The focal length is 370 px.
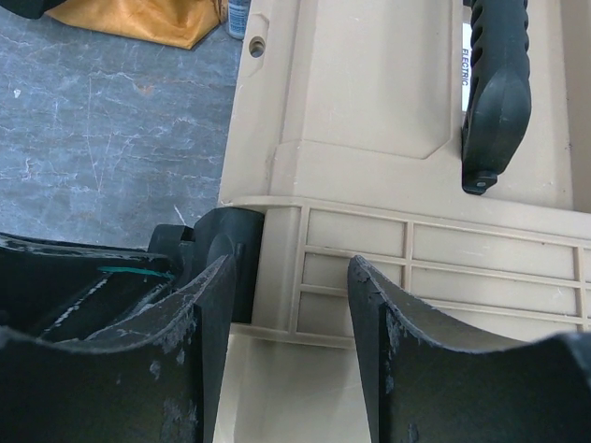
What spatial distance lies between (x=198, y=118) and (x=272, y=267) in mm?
287

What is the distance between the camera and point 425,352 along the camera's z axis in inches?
2.55

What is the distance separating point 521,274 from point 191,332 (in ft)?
0.492

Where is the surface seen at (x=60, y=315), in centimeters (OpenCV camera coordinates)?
(-10.4, 4.2, 16.0)

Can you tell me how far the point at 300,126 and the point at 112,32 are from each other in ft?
1.107

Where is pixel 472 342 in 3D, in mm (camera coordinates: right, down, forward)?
(32, 22, 66)

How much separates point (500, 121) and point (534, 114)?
0.091 m

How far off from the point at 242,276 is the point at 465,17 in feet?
0.583

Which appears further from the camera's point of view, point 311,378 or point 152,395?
point 311,378

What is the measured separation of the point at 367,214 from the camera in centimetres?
16.0

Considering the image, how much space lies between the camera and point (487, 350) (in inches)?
1.75

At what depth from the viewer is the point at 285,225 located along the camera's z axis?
15.7 centimetres

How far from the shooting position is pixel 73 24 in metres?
0.384

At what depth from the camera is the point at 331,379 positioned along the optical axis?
14.8 centimetres

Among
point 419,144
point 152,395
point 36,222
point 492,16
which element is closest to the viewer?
point 152,395

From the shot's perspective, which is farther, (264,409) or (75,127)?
(75,127)

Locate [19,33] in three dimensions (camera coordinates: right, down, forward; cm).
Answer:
(-29.5, -20.1, 38.7)

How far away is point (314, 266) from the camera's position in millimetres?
153

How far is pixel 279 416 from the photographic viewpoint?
0.480 feet

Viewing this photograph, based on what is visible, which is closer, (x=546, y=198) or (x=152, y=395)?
(x=152, y=395)

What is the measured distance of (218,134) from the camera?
392mm

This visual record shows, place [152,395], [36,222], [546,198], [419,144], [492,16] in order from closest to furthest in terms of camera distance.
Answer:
[152,395] → [492,16] → [419,144] → [546,198] → [36,222]
